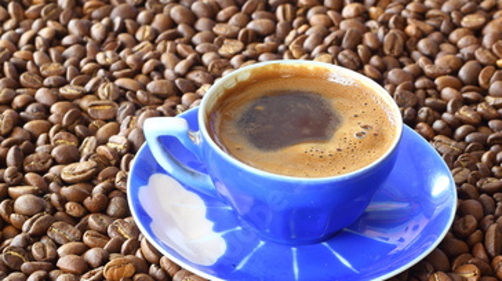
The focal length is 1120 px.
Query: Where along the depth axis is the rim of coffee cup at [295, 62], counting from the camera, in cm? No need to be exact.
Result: It's 40 cm away.
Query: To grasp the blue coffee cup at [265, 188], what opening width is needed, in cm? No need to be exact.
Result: It measures about 8 cm.
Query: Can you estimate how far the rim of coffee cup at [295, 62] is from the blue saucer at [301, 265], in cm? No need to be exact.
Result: About 7 cm.
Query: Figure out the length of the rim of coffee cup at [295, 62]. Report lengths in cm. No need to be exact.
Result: It comes to about 7 cm.
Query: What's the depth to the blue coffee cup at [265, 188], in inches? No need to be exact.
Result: Its depth is about 14 in.
